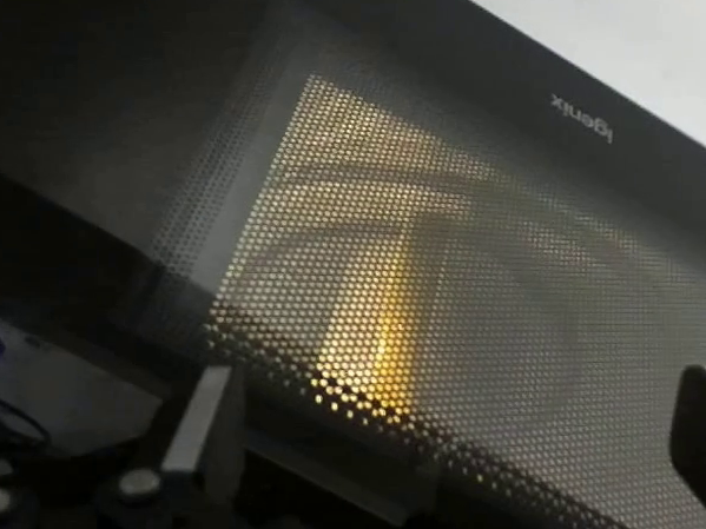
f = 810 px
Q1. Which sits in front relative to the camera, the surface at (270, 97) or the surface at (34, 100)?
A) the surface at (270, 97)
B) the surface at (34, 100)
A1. B)

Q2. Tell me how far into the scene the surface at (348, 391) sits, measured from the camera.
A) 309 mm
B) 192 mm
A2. B)

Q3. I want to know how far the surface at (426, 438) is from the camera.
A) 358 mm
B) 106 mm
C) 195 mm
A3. C)

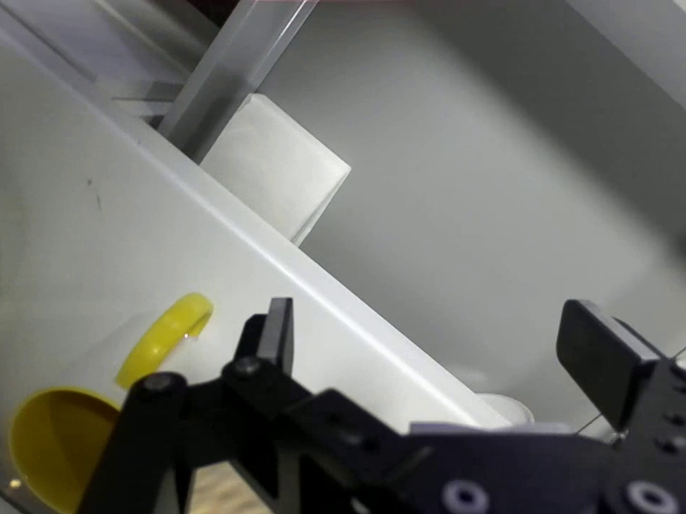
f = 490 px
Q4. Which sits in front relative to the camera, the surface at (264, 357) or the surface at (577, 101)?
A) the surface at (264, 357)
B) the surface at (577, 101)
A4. A)

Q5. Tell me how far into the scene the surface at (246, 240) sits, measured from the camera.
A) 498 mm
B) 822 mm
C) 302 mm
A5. C)

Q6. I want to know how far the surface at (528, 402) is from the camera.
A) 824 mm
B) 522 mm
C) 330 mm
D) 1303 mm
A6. B)

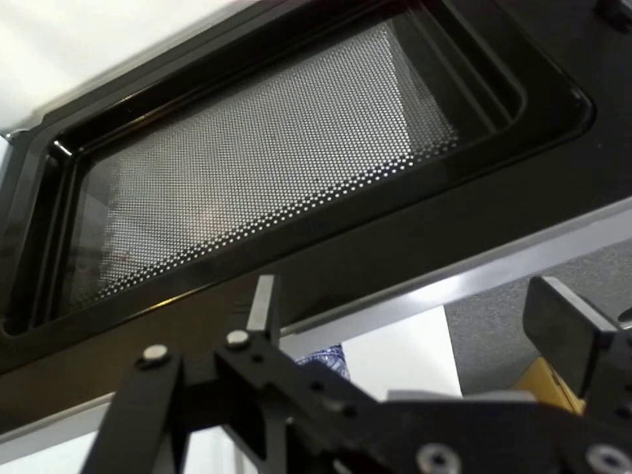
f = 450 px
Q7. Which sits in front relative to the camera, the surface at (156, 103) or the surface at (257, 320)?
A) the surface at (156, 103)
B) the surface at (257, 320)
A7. B)

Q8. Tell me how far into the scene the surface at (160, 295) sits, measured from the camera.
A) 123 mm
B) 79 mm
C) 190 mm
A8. C)

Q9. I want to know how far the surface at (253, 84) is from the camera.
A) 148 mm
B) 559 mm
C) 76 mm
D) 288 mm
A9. D)

